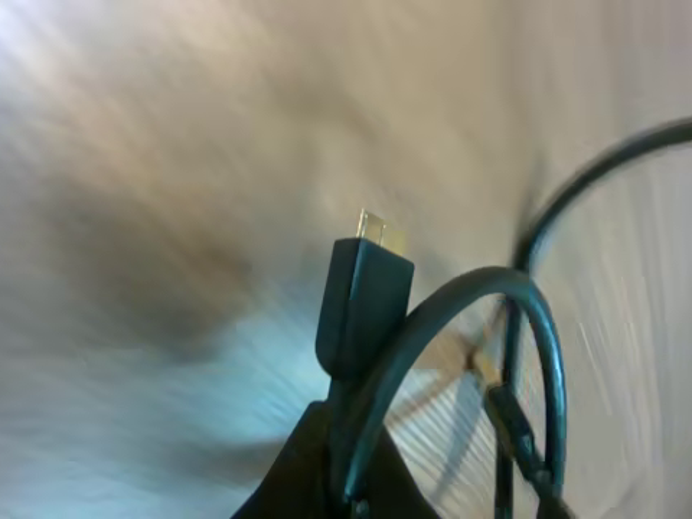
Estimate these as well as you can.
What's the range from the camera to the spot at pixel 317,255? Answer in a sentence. In camera coordinates, the spot at pixel 317,255 has a depth of 11.4 cm.
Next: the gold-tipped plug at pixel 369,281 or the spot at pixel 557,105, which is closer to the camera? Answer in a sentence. Weighing the gold-tipped plug at pixel 369,281 against the spot at pixel 557,105 for camera distance, the nearer is the gold-tipped plug at pixel 369,281.
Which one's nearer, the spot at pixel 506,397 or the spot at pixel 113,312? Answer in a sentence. Of the spot at pixel 506,397 and the spot at pixel 113,312, the camera is closer to the spot at pixel 113,312.
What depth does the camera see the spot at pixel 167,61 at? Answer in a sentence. The estimated depth of the spot at pixel 167,61 from the camera is 8.3 cm.
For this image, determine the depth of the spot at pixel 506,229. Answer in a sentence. From the lens, the spot at pixel 506,229 is about 15.4 cm away.
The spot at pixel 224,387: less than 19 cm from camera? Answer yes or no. Yes
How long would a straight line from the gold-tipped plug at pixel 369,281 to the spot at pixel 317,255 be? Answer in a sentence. A straight line from the gold-tipped plug at pixel 369,281 to the spot at pixel 317,255 would be 3.5 cm long.
